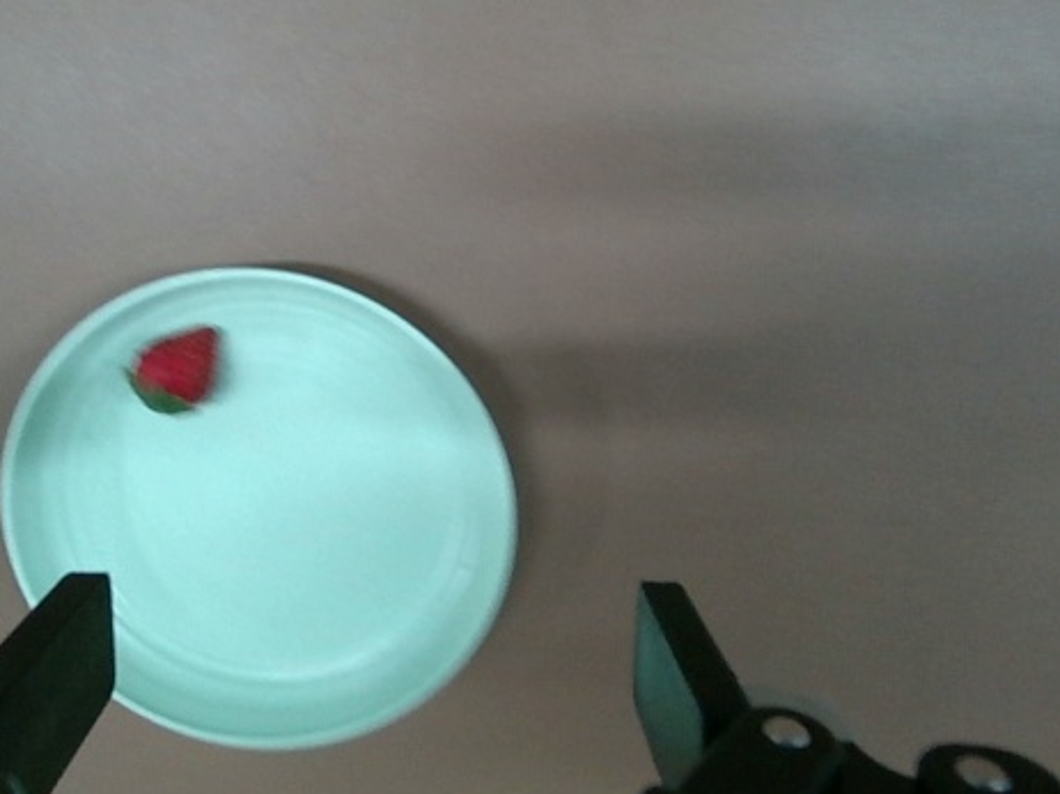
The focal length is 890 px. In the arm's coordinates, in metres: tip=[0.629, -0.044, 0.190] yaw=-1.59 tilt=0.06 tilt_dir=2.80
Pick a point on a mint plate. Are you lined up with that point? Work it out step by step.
Mint plate: pixel (379, 629)
Going straight down, the gripper lands at: (415, 384)
Gap right in the picture ~ -0.018 m
Gap up in the picture ~ -0.106 m
Picture right, in the arm's axes = (cos(yaw), sin(yaw)) = (cos(-1.59), sin(-1.59)) = (-0.019, -1.000)
Picture up, in the arm's axes = (-sin(yaw), cos(yaw)) = (1.000, -0.019)
Move = gap right * picture right + gap up * picture up = -0.018 * (-0.019, -1.000) + (-0.106) * (1.000, -0.019) = (-0.106, 0.020) m
Goal = tip + move = (0.629, -0.044) + (-0.106, 0.020) = (0.523, -0.024) m
Distance to move = sqrt((-0.106)**2 + 0.020**2) = 0.108 m
Lined up (within 0.02 m)? 0.108 >= 0.02, so no
